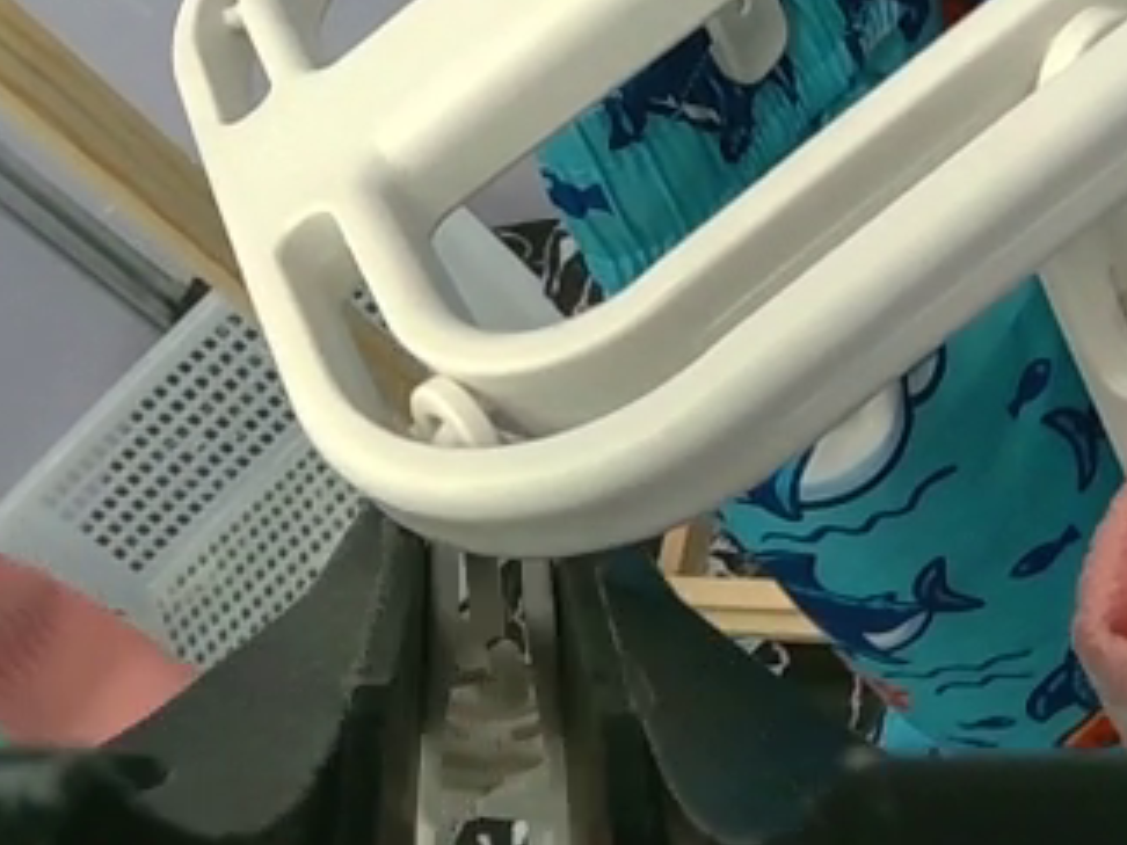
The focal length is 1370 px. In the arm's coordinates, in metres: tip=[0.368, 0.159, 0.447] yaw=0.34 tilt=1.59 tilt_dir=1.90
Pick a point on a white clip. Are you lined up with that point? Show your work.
White clip: pixel (749, 33)
Going straight down, the gripper lands at: (494, 522)
Offset right in the picture ≈ 0.029 m
Offset up in the picture ≈ 0.109 m
Picture right, in the arm's axes = (cos(yaw), sin(yaw)) = (cos(0.34), sin(0.34)) = (0.943, 0.333)
Picture up, in the arm's axes = (-sin(yaw), cos(yaw)) = (-0.333, 0.943)
Move = offset right × picture right + offset up × picture up = 0.029 × (0.943, 0.333) + 0.109 × (-0.333, 0.943) = (-0.009, 0.112) m
New position = tip + move = (0.368, 0.159) + (-0.009, 0.112) = (0.359, 0.271) m
Distance to move = √((-0.009)² + 0.112²) = 0.112 m
Lined up (within 0.02 m)? 0.112 ≥ 0.02, so no
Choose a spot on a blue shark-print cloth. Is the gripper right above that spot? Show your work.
Blue shark-print cloth: pixel (926, 530)
Going straight down, the gripper lands at: (494, 522)
Offset right in the picture ≈ 0.012 m
Offset up in the picture ≈ 0.077 m
Picture right, in the arm's axes = (cos(yaw), sin(yaw)) = (cos(0.34), sin(0.34)) = (0.943, 0.333)
Picture up, in the arm's axes = (-sin(yaw), cos(yaw)) = (-0.333, 0.943)
Move = offset right × picture right + offset up × picture up = 0.012 × (0.943, 0.333) + 0.077 × (-0.333, 0.943) = (-0.014, 0.077) m
New position = tip + move = (0.368, 0.159) + (-0.014, 0.077) = (0.354, 0.236) m
Distance to move = √((-0.014)² + 0.077²) = 0.078 m
Lined up (within 0.02 m)? 0.078 ≥ 0.02, so no
